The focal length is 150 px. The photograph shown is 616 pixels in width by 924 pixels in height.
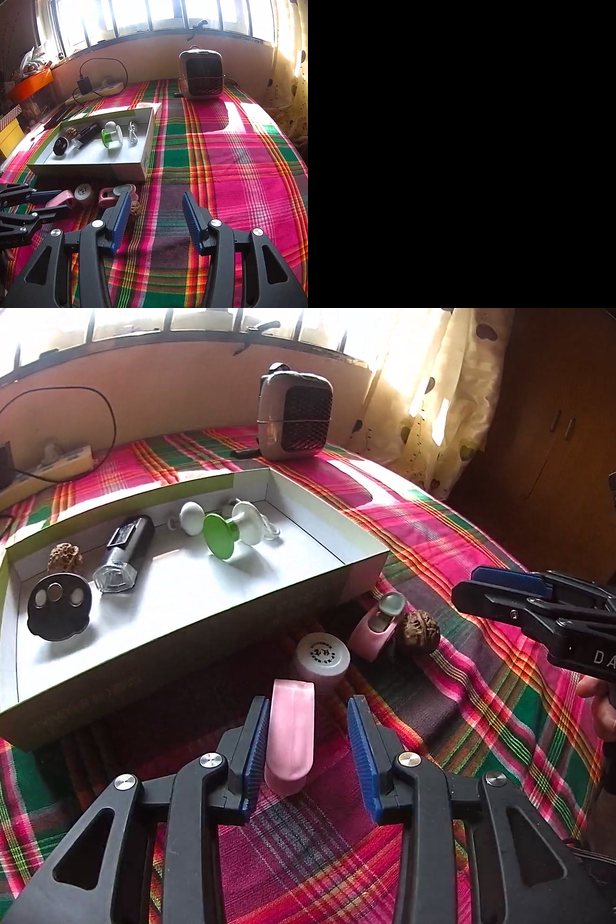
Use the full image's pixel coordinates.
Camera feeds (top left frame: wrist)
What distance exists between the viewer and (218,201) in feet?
0.50

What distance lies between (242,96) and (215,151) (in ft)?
0.95

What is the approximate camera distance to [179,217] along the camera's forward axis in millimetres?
147

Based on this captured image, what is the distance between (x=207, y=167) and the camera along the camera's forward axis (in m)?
0.19

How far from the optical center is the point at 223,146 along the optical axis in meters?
0.22

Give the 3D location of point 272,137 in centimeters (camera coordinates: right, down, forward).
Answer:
(23.2, -3.5, 21.5)

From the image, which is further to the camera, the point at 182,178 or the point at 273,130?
the point at 273,130

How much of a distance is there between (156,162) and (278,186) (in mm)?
186

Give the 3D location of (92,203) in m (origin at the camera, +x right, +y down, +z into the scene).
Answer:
(-0.082, 0.066, 0.175)

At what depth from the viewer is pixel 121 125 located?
0.30 meters

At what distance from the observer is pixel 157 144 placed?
24.4 cm

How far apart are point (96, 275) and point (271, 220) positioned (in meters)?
0.18

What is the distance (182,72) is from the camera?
0.31 metres

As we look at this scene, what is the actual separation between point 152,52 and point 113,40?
175mm

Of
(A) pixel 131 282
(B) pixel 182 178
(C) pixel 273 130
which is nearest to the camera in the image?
(A) pixel 131 282

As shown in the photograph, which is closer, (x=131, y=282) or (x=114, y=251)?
(x=114, y=251)

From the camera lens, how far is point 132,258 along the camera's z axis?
11.9 cm
